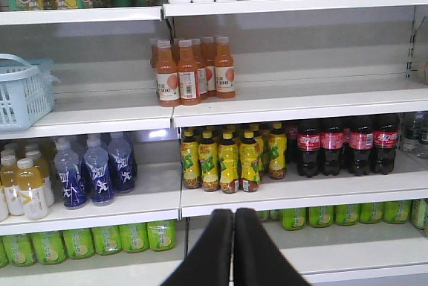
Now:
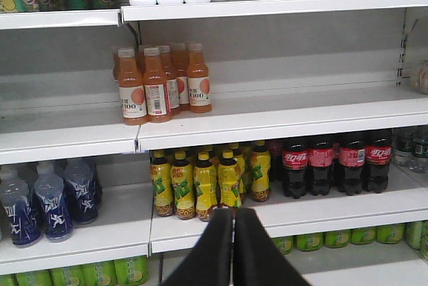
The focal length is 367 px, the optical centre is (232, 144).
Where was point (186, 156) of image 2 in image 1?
[213, 135]
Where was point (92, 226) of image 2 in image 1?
[130, 194]
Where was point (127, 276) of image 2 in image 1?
[158, 241]
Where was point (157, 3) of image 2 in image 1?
[191, 1]
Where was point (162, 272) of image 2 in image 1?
[188, 239]
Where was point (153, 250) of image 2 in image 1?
[183, 215]
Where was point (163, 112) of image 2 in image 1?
[194, 96]
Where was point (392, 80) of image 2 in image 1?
[402, 72]
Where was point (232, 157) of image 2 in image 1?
[253, 137]
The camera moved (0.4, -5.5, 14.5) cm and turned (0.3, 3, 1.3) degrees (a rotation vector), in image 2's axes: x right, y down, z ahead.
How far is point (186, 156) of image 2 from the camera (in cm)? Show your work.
Match in image 1: (213, 135)
Lens distortion: small
Without the rotation = (213, 135) rotated by (-0.3, -3, -1.3) degrees = (193, 138)
Disparity in y = 138 − 156 = -18 px
Pixels from centre = 138 − 144 = -6 px
Depth = (focal length × move down − pixels from centre × move ahead) / disparity = (367 × (-5.5) − (-6) × 14.5) / (-18) = (-2018.5 − (-87)) / (-18) = -1931.5 / (-18) = 107.3 cm
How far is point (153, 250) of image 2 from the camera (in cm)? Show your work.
Match in image 1: (183, 215)
Lens distortion: small
Without the rotation = (183, 215) rotated by (-0.3, -3, -1.3) degrees = (165, 219)
Disparity in y = 219 − 250 = -31 px
Pixels from centre = 219 − 144 = 75 px
Depth = (focal length × move down − pixels from centre × move ahead) / disparity = (367 × (-5.5) − 75 × 14.5) / (-31) = (-2018.5 − 1087.5) / (-31) = -3106 / (-31) = 100.2 cm
